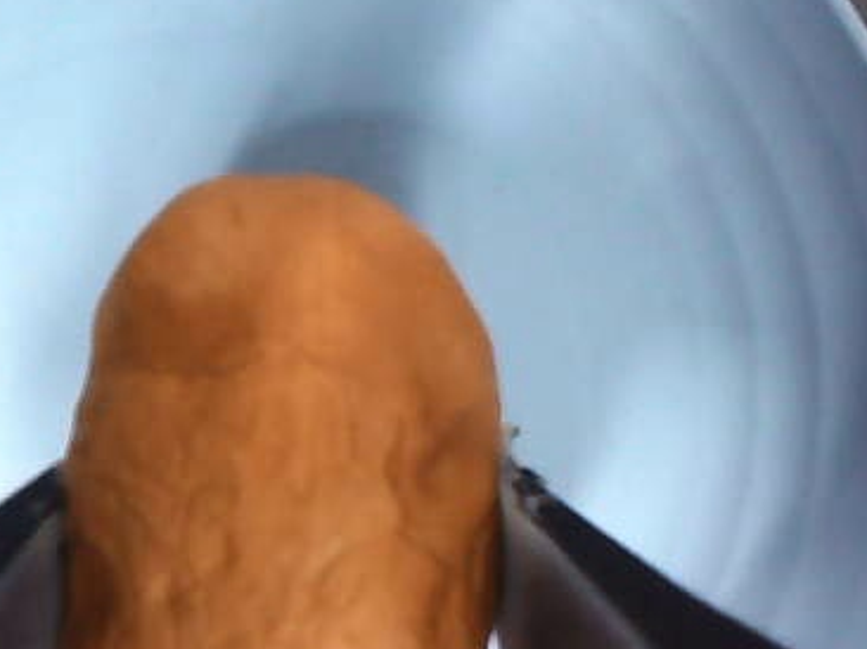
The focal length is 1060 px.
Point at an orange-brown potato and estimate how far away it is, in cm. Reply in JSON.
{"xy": [290, 432], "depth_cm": 10.6}
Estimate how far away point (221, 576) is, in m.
0.102
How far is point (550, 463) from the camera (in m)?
0.162
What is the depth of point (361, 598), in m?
0.101
